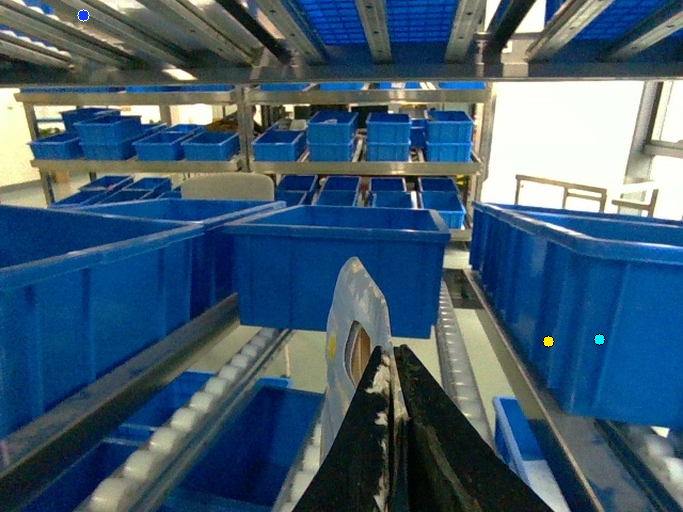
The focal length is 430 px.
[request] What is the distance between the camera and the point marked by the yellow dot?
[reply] That's 47.7 centimetres.
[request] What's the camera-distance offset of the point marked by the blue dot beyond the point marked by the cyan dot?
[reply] About 26.2 centimetres further away.
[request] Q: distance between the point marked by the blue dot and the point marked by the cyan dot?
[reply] Just about 84.7 centimetres.
